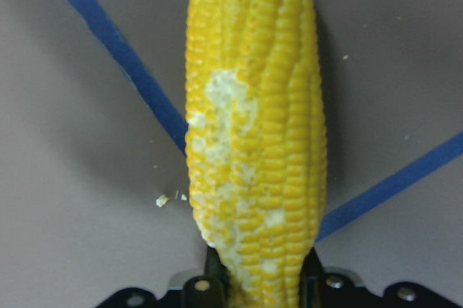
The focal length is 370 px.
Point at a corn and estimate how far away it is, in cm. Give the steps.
Pixel: (255, 138)
Opposite edges: (186, 118), (323, 118)
Size in pixels = 323 - 186 = 137 px
True size ≈ 4.5 cm
Depth = focal length * true size / size in pixels = 370 * 4.5 / 137 = 12.2 cm
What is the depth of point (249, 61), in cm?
11.0
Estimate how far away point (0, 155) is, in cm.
15.9
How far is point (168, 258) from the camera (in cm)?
17.2
